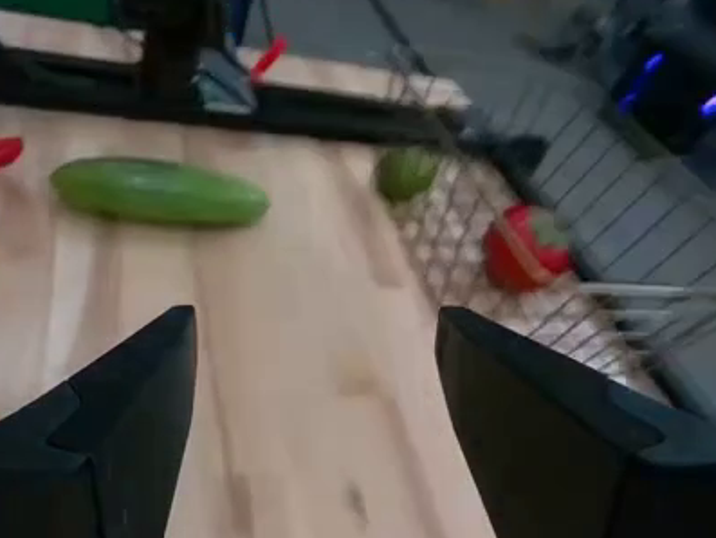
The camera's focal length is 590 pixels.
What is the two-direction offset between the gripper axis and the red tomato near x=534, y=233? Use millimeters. 193 mm right; 105 mm down
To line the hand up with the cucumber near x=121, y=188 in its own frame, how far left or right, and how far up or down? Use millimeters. 124 mm left; 61 mm down
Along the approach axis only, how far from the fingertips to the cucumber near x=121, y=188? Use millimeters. 316 mm
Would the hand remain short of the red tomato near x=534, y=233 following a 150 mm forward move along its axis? yep
